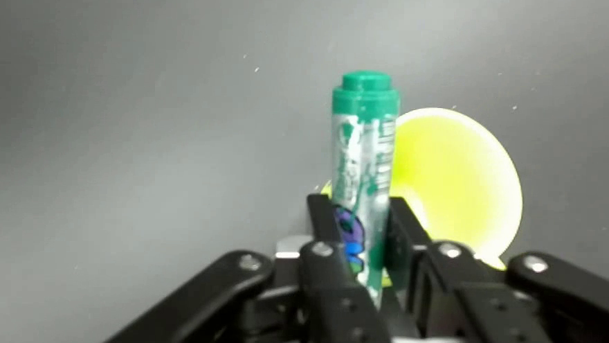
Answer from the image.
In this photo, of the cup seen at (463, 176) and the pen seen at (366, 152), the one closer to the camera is the pen.
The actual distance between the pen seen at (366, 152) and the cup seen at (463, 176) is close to 16.0 cm.
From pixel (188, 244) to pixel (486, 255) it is 17.0 cm.
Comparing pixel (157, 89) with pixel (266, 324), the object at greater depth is pixel (157, 89).
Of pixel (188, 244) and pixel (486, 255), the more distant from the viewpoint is pixel (188, 244).
